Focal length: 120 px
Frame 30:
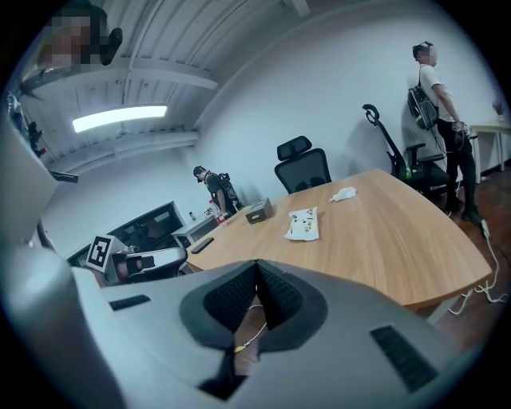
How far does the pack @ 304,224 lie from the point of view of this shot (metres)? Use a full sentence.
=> Seen from the camera, the pack @ 304,224 lies at a depth of 0.38 meters.
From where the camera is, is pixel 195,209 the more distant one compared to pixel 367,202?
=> yes
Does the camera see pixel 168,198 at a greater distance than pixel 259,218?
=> yes
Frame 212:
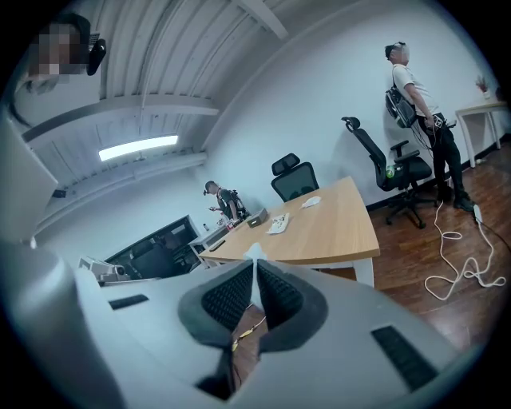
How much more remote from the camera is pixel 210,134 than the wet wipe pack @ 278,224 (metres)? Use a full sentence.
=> The offset in depth of pixel 210,134 relative to the wet wipe pack @ 278,224 is 1.78 meters.
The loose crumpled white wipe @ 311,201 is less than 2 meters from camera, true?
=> yes
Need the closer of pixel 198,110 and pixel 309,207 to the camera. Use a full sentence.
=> Between pixel 198,110 and pixel 309,207, the one more in the foreground is pixel 309,207.
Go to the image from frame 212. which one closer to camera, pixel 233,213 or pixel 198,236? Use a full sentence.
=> When pixel 233,213 and pixel 198,236 are compared by distance to the camera, the closer is pixel 233,213.
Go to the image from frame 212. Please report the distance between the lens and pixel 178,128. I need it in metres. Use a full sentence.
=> Pixel 178,128 sits 2.11 meters from the camera.
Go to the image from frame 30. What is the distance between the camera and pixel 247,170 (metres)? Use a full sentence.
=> The camera is separated from pixel 247,170 by 2.07 meters.
